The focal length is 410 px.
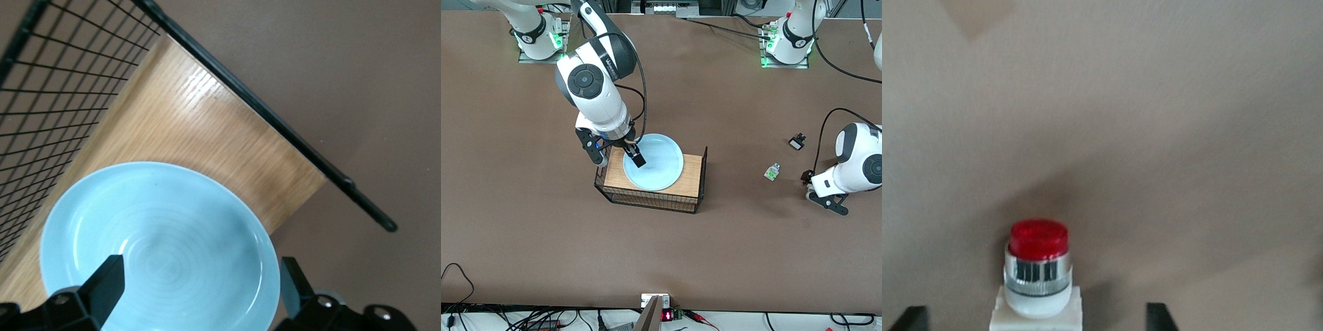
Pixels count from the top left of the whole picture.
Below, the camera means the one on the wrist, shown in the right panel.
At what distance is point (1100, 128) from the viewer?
16.4 centimetres

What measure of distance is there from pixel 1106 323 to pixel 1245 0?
148mm

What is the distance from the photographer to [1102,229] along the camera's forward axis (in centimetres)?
17.5

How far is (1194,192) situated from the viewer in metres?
0.17

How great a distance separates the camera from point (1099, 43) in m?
0.16

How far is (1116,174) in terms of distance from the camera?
0.556ft

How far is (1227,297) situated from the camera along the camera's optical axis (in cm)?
18.9

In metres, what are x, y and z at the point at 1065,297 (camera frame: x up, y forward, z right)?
(-0.053, 0.161, -0.015)

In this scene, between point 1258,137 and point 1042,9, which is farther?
point 1258,137

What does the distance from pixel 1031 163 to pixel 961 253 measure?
5.1 centimetres

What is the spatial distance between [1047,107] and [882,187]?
7.7cm

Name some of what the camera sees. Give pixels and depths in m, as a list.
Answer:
- red button (1034, 310): 0.155 m

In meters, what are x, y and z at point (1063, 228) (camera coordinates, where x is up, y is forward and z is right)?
(-0.026, 0.165, -0.016)

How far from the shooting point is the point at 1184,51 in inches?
6.30

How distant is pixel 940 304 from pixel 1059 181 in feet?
0.26

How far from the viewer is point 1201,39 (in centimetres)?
15.9

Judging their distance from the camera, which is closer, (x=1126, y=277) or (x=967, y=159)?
(x=967, y=159)
